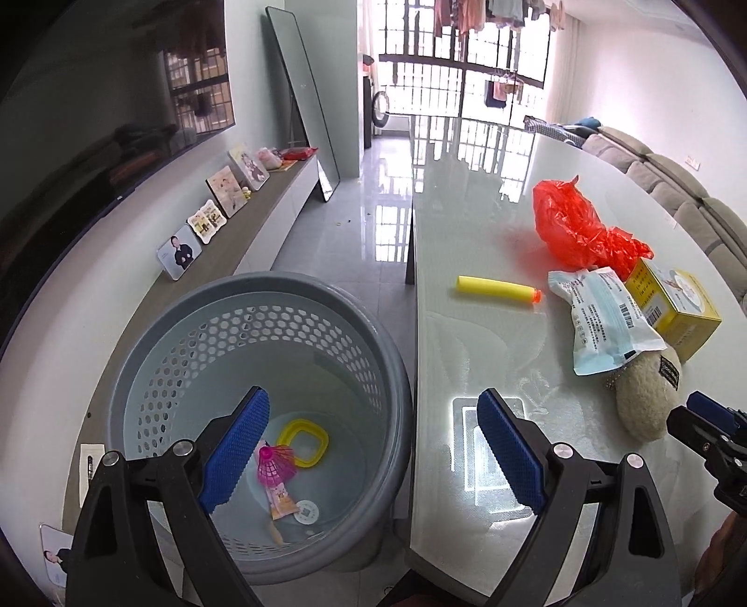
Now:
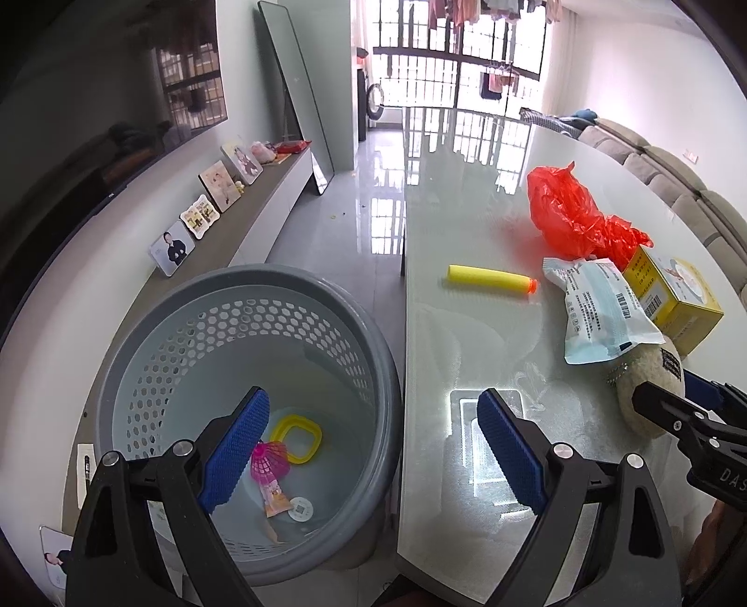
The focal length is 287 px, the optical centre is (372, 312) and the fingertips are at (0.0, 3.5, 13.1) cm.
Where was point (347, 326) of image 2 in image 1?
[358, 332]
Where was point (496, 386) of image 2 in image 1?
[499, 389]
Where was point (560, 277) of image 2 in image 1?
[565, 290]
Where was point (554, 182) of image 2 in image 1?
[558, 195]
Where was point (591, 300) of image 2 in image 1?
[596, 312]
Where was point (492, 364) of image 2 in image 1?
[497, 371]
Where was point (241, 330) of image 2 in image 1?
[252, 336]
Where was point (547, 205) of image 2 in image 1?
[552, 218]
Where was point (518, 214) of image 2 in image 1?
[522, 223]
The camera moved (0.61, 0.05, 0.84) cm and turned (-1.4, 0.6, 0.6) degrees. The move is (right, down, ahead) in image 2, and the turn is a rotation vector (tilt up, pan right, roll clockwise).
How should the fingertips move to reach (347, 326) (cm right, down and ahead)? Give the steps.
Same point in image 1: (358, 332)
Lens distortion: small
Corrected for the turn = (358, 332) rotated by (1.4, -0.6, -0.6) degrees = (355, 325)
Parallax in x = 355 − 347 = 8 px, too small to triangulate
Depth by eye ≈ 21.9 cm
Right of the camera = (x − centre x) × depth / focal length = (347 − 372) × 21.9 / 287 = -1.9 cm
Down from the camera = (y − centre y) × depth / focal length = (326 − 312) × 21.9 / 287 = 1.1 cm
From the fingertips = (right, down, depth) − fingertips = (-1.9, 1.1, 21.9) − (0.0, 3.5, 13.1) = (-1.9, -2.4, 8.8) cm
If I closed now, would that point be between the fingertips? no
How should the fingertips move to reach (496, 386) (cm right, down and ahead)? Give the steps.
Same point in image 1: (499, 389)
Lens distortion: small
Corrected for the turn = (499, 389) rotated by (1.4, -0.6, -0.6) degrees = (495, 380)
Parallax in y = 380 − 386 = -6 px, too small to triangulate
Depth by eye ≈ 15.1 cm
Right of the camera ≈ 7.2 cm
Down from the camera ≈ 4.3 cm
From the fingertips = (right, down, depth) − fingertips = (7.2, 4.3, 15.1) − (0.0, 3.5, 13.1) = (7.2, 0.8, 2.0) cm
If I closed now, would that point be between the fingertips? no
